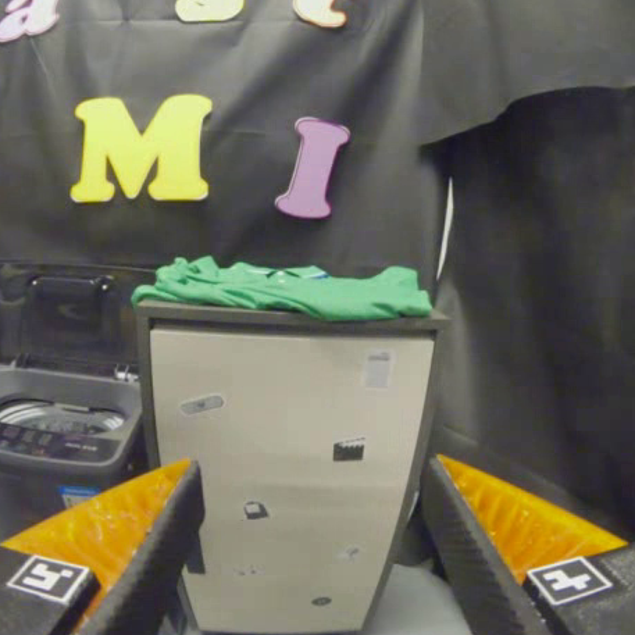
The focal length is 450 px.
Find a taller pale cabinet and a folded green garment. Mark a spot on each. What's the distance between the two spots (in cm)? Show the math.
Taller pale cabinet: pixel (289, 481), depth ≈ 57.9 cm
Folded green garment: pixel (285, 289), depth ≈ 54.5 cm
Difference in the image plane ≈ 31.0 cm
Depth difference = 57.9 - 54.5 = 3.4 cm
Straight-line distance = sqrt(difference in the image plane^2 + depth difference^2) = sqrt(31.0^2 + 3.4^2) = 31.2 cm
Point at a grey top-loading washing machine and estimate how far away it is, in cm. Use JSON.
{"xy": [35, 439], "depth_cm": 57.0}
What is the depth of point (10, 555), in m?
0.06
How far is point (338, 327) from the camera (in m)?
0.53
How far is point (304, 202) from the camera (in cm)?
114.2
